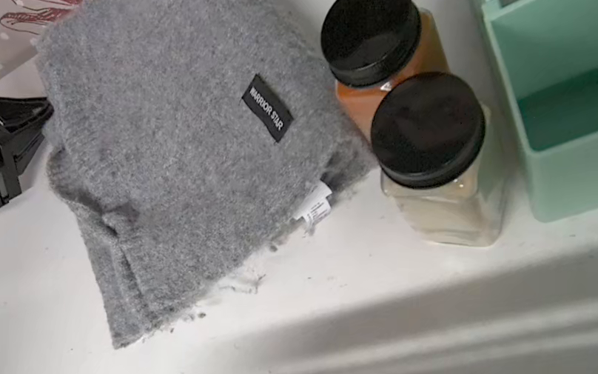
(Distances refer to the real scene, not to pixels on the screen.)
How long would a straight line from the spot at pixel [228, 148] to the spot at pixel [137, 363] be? 0.17 m
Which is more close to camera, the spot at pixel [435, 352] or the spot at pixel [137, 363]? The spot at pixel [435, 352]
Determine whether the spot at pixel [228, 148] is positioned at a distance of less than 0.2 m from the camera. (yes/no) No
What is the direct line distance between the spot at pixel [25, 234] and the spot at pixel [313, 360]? 0.33 m
